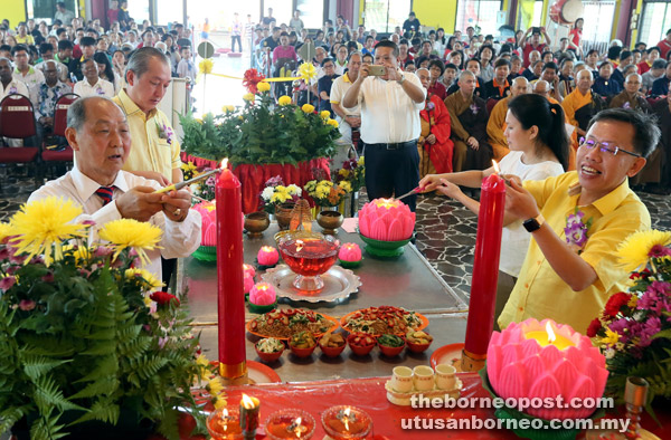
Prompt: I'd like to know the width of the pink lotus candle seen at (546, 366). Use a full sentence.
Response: Measured across, the pink lotus candle seen at (546, 366) comes to 0.22m.

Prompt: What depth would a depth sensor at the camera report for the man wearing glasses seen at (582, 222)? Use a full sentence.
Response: Looking through the camera, the man wearing glasses seen at (582, 222) is about 2.28m away.

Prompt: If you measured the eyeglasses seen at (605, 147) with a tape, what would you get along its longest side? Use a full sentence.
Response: The overall length of the eyeglasses seen at (605, 147) works out to 0.15m.

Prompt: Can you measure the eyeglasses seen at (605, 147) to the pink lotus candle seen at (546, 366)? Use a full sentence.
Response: As the crow flies, the eyeglasses seen at (605, 147) to the pink lotus candle seen at (546, 366) is 0.82m.

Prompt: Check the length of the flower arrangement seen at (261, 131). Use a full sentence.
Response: The longest measurement of the flower arrangement seen at (261, 131) is around 0.73m.

